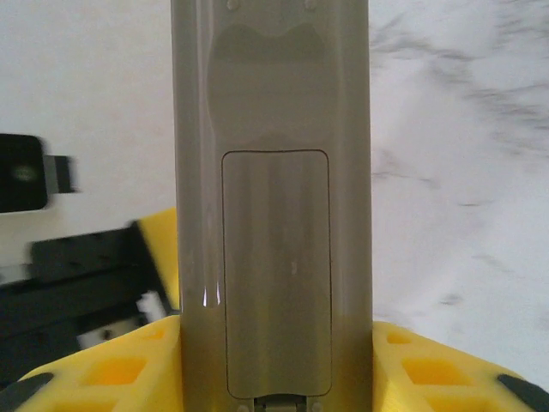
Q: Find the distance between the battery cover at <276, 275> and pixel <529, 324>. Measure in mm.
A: 202 millimeters
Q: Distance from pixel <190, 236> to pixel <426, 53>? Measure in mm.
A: 337 millimeters
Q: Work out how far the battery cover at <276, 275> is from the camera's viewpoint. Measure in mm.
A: 78 millimeters
